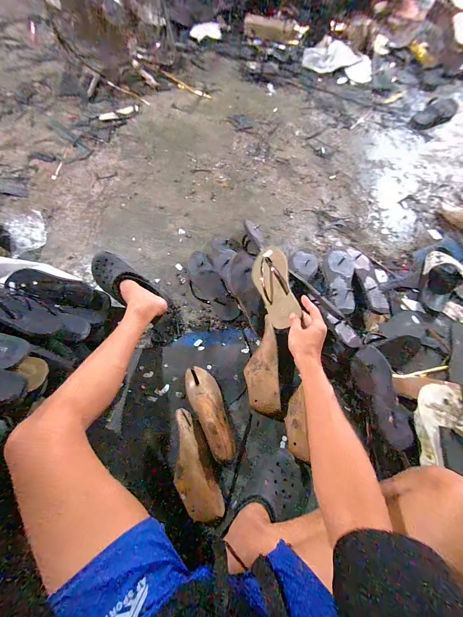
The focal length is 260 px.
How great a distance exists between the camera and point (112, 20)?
1.110m

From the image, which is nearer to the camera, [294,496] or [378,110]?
[294,496]

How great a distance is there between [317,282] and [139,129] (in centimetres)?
98.2

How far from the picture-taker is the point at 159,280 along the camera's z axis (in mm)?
796

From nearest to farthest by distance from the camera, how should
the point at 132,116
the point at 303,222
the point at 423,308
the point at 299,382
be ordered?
the point at 299,382
the point at 423,308
the point at 303,222
the point at 132,116

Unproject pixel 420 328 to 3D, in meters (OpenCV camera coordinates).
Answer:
(0.559, 0.059, 0.759)

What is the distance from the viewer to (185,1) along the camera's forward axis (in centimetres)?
119.9

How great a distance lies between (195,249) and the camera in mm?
870

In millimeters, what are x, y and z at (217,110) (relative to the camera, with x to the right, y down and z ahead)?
(-61, -890, 1155)

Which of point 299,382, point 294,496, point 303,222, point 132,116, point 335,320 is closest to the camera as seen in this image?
point 294,496

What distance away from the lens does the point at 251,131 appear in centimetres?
110.9

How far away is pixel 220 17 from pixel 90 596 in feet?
6.633

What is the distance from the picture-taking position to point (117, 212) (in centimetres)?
91.6

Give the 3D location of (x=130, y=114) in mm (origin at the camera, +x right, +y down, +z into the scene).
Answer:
(-436, -833, 1105)

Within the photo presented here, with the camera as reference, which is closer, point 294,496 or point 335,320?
point 294,496

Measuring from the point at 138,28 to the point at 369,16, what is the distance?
3.781 ft

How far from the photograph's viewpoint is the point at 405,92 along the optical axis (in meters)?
1.196

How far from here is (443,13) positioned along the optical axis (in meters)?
1.369

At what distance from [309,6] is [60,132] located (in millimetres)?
1343

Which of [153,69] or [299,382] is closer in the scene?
[299,382]

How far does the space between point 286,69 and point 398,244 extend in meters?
1.016

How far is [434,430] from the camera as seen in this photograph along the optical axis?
55.0 cm

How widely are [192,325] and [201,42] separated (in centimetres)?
144.0
